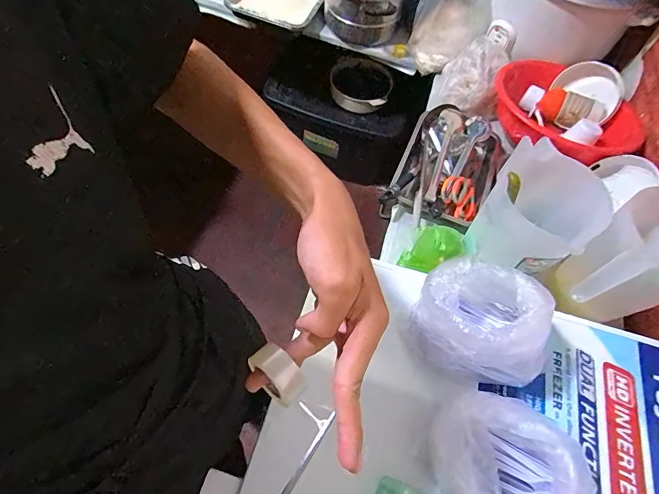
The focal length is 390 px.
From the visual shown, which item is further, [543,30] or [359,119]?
[359,119]

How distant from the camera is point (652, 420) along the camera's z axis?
55.3cm

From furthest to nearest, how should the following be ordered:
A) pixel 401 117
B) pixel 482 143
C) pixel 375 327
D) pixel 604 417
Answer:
pixel 401 117 → pixel 482 143 → pixel 604 417 → pixel 375 327

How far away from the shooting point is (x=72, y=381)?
357 millimetres

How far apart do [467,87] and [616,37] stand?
0.435 m

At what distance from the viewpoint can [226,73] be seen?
35.4 centimetres

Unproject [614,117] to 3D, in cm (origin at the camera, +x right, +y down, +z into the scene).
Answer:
(73.6, -33.5, 102.0)

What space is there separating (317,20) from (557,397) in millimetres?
1124

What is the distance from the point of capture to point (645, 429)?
545 millimetres

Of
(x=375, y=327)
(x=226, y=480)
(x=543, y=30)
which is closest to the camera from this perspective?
(x=375, y=327)

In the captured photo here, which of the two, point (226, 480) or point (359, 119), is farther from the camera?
point (359, 119)

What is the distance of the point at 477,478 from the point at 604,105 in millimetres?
1002

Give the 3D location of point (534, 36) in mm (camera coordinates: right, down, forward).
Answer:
(587, -602, 1130)

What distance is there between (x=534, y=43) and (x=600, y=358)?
97.5 centimetres

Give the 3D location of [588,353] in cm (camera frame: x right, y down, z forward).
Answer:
(38.7, 15.9, 59.0)

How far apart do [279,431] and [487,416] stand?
0.839 ft

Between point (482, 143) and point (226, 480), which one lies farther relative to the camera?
point (482, 143)

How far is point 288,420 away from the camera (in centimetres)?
50.7

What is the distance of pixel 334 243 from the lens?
255mm

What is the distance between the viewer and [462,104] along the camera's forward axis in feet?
3.317

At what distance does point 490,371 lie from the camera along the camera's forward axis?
527 mm

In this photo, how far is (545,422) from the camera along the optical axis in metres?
0.473

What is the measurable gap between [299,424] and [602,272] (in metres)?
0.514
